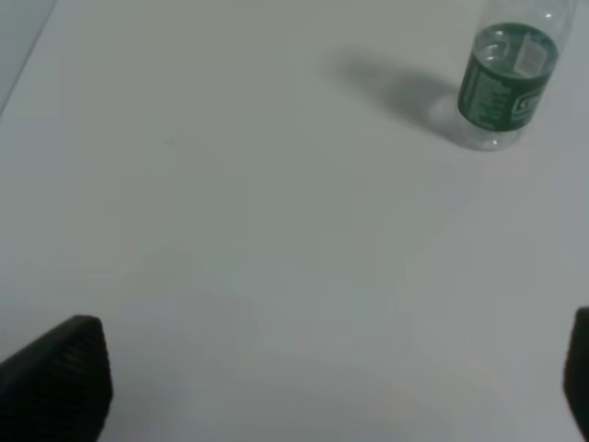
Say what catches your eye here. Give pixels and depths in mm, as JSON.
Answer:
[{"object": "green label", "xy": [507, 78], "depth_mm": 387}]

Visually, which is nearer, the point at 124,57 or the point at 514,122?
the point at 514,122

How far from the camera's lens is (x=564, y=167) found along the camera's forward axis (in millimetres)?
442

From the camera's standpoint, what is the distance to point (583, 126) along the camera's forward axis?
0.469m

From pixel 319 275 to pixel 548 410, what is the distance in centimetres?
15.8

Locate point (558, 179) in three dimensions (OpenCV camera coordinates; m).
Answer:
(0.203, -0.030, 0.434)

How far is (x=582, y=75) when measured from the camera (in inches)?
20.00

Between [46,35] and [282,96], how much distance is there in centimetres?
25.3

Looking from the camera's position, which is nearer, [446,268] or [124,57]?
[446,268]

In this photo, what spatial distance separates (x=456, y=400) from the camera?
32.8 cm

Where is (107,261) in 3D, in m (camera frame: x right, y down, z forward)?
(-0.130, 0.030, 0.393)

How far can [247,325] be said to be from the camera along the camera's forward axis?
360 millimetres

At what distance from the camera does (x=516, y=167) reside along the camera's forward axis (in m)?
0.442

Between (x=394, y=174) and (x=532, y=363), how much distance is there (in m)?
0.169

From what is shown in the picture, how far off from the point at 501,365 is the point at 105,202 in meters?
0.299

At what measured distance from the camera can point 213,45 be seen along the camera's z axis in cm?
53.9

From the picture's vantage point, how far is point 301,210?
1.374ft
